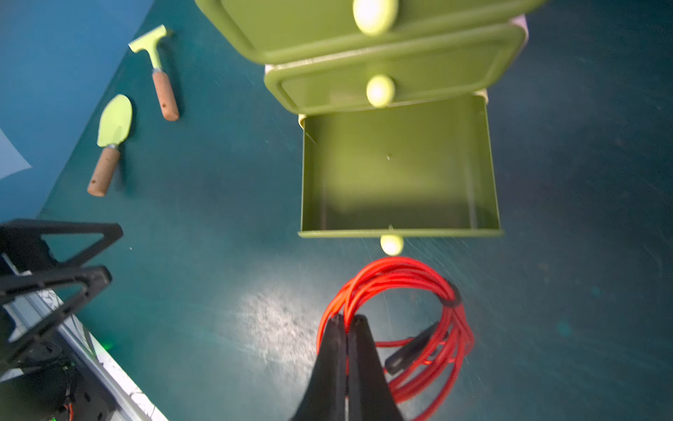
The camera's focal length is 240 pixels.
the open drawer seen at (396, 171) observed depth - 11.7 inches
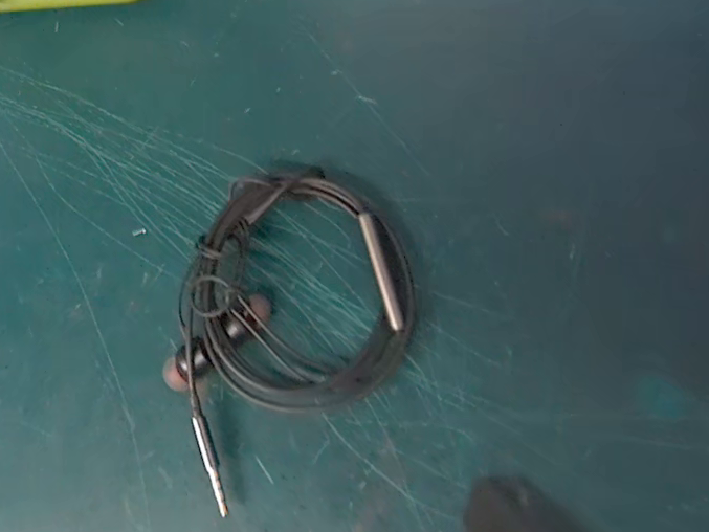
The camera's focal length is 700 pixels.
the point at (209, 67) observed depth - 12.1 inches
